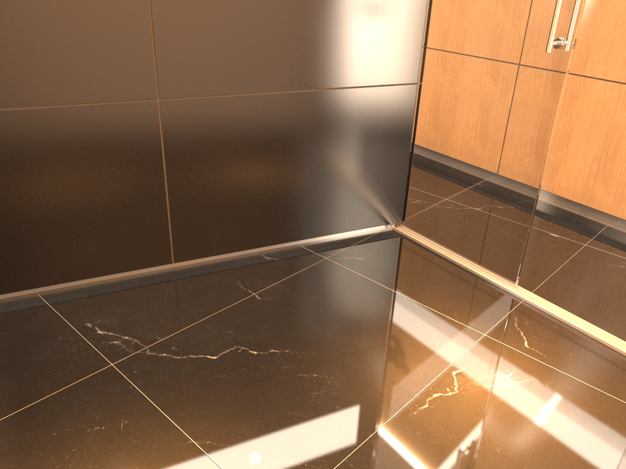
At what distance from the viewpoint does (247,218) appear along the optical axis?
3000 mm

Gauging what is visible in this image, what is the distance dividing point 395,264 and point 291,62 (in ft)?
4.10

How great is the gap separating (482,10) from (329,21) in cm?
75

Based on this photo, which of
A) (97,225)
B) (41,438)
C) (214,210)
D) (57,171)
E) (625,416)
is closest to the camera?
(41,438)

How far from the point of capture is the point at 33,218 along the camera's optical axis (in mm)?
2511

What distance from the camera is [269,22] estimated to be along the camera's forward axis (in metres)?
2.60

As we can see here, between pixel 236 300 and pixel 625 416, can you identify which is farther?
pixel 236 300

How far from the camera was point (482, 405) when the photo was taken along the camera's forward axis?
6.98 feet

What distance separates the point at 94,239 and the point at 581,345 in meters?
2.37

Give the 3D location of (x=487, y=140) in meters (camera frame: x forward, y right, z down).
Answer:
(2.81, 0.90, -0.49)

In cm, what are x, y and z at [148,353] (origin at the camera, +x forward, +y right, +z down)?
(233, -71, 51)

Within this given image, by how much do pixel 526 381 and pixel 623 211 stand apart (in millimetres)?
1868

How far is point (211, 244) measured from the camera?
9.75 ft

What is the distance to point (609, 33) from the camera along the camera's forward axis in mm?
3343

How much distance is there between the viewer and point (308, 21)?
2678 mm

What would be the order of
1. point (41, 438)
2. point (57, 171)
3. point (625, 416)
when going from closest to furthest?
point (41, 438), point (625, 416), point (57, 171)

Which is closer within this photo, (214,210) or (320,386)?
(320,386)

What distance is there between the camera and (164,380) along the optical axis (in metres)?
2.19

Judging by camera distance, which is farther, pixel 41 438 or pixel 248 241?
pixel 248 241

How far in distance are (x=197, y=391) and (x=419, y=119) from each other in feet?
6.44

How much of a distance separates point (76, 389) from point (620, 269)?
293cm

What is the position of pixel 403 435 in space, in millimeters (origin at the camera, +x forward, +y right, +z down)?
(1973, 330, 733)

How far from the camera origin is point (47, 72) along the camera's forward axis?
229cm
